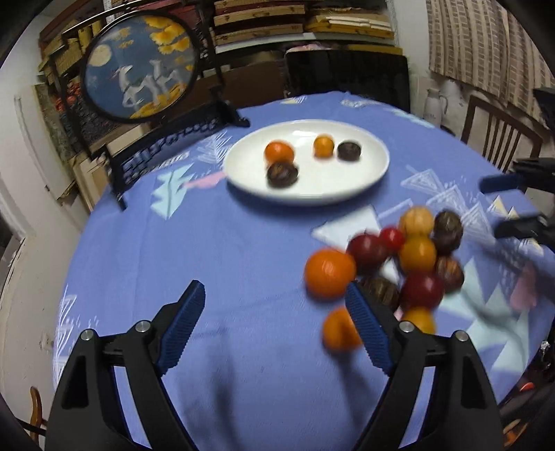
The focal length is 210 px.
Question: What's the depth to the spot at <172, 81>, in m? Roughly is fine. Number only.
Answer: 0.38

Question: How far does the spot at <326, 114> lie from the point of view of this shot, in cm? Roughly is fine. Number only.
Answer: 50

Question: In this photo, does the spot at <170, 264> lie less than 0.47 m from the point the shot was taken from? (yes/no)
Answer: yes

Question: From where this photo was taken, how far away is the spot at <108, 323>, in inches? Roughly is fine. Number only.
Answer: 7

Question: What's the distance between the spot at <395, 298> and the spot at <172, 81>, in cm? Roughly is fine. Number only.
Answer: 58

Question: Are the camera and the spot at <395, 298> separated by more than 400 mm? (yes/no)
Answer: no

